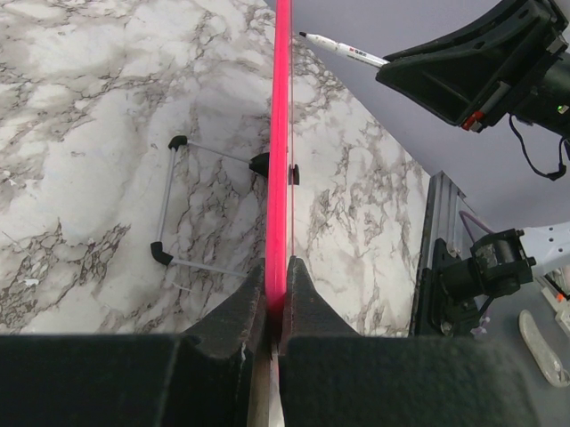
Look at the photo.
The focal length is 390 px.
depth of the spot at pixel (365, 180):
66 cm
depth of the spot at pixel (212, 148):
47 cm
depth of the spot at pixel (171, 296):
36 cm
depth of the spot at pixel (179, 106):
47 cm
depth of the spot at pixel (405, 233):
66 cm
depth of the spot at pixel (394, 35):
72 cm
